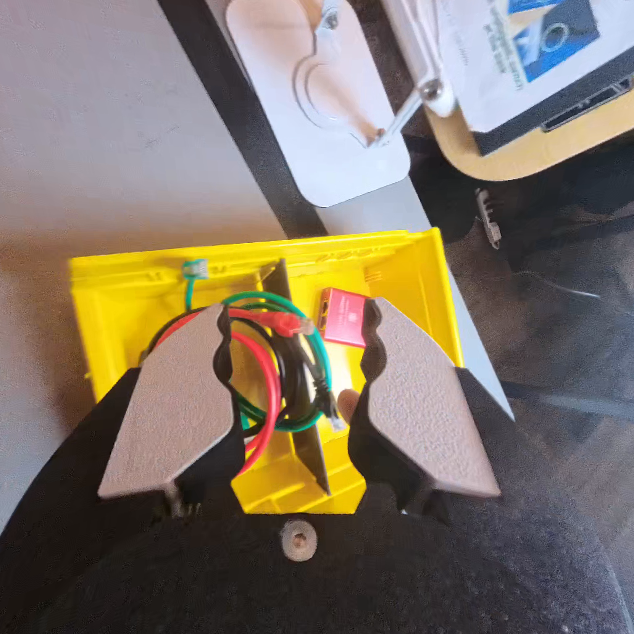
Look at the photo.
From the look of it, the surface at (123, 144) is 269 millimeters from the camera.
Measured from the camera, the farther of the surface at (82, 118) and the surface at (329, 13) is the surface at (329, 13).
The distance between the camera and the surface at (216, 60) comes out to 310 millimeters.
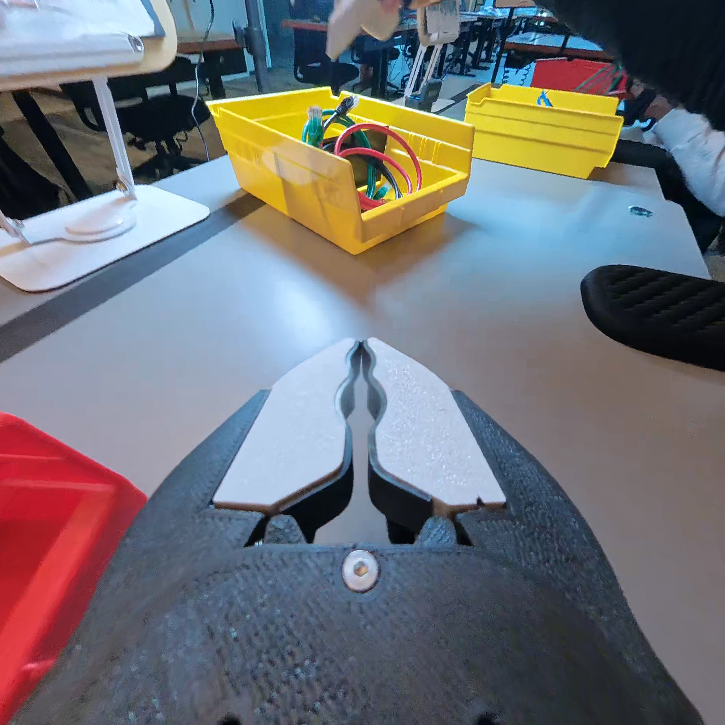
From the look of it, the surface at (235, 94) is 3909 millimeters from the camera.
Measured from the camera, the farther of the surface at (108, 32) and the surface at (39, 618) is the surface at (108, 32).
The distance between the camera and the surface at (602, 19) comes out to 253 millimeters.
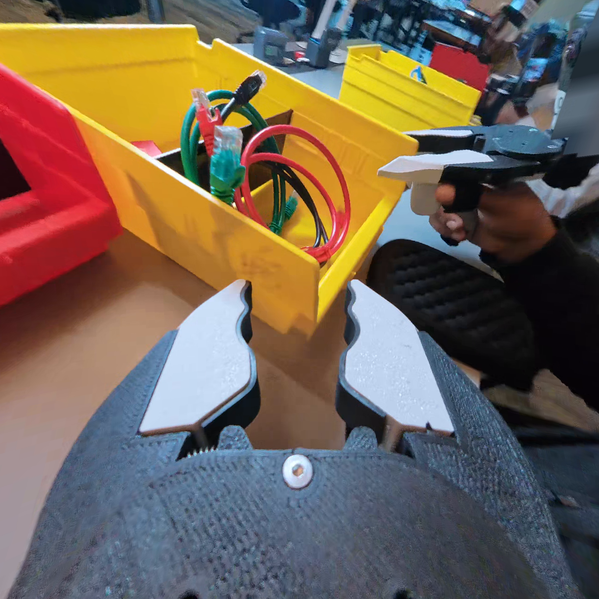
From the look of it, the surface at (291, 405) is 178 millimeters from the camera.
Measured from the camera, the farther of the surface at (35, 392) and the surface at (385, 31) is the surface at (385, 31).
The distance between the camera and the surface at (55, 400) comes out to 148 millimeters.
